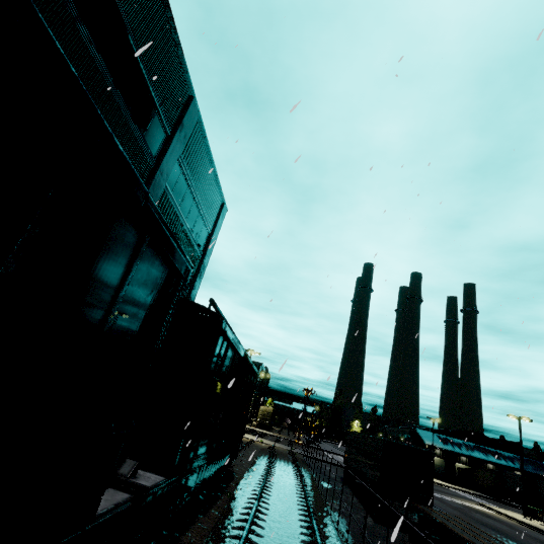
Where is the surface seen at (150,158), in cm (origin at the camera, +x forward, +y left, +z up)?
(1244, 476, 445)

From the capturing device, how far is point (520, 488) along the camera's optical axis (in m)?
51.2

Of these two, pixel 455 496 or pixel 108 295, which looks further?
pixel 455 496

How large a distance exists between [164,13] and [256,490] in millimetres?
19246

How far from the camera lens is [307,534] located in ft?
34.6

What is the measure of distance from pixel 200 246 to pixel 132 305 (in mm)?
16444

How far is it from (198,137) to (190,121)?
60.5 inches

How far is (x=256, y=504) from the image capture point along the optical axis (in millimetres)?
11467

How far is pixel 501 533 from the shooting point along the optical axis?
2344cm

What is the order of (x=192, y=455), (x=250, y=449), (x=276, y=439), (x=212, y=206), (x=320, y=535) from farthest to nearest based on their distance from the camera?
1. (x=276, y=439)
2. (x=250, y=449)
3. (x=212, y=206)
4. (x=320, y=535)
5. (x=192, y=455)

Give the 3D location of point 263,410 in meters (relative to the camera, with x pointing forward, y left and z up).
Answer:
(64.66, 1.78, -27.28)

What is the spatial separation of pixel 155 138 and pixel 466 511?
39.1 meters

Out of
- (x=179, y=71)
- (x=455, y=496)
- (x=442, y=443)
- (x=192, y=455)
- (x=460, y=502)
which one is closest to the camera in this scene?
(x=192, y=455)

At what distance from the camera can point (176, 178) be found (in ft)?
49.6

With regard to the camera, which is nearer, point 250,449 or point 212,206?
point 212,206

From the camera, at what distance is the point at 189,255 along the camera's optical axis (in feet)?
59.9

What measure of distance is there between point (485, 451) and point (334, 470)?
4896 cm

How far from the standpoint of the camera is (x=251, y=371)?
14881 mm

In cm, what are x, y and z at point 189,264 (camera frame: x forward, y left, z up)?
(506, 130, 12)

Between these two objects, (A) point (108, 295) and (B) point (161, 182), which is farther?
(B) point (161, 182)

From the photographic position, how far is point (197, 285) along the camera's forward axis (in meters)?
19.8

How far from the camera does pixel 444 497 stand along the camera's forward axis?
36055mm

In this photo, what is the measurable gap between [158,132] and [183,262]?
1024 centimetres
